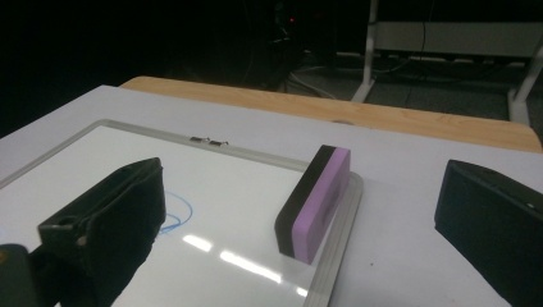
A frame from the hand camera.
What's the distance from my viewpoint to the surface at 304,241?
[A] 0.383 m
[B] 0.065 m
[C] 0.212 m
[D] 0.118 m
C
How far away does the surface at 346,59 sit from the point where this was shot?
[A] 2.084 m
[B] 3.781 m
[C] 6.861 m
A
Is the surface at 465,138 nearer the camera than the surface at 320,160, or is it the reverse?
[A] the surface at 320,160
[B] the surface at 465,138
A
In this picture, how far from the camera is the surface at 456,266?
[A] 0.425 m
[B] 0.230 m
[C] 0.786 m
B
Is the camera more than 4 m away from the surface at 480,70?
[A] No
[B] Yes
A
